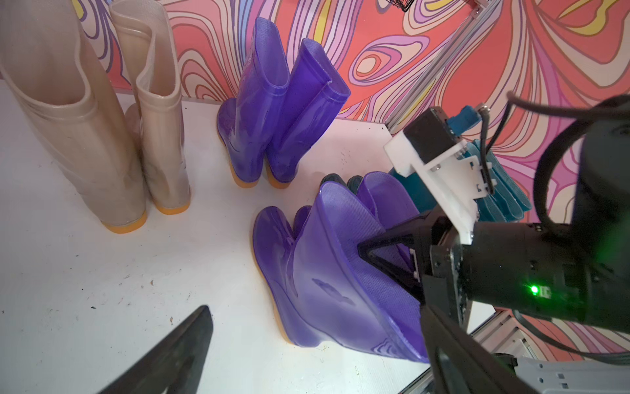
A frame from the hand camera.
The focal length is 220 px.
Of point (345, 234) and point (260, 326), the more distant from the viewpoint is point (260, 326).
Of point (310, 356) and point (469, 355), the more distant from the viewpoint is point (310, 356).
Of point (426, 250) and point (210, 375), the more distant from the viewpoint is point (210, 375).
